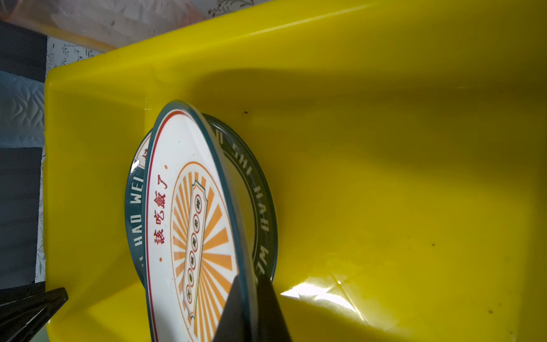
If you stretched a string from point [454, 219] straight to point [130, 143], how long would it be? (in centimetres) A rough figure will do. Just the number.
30
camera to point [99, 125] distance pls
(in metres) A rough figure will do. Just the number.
0.21
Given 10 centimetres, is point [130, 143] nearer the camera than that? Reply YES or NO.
NO
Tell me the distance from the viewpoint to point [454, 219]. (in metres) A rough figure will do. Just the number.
0.14
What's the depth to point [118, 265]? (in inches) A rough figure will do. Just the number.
9
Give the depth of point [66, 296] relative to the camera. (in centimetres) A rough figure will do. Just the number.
20
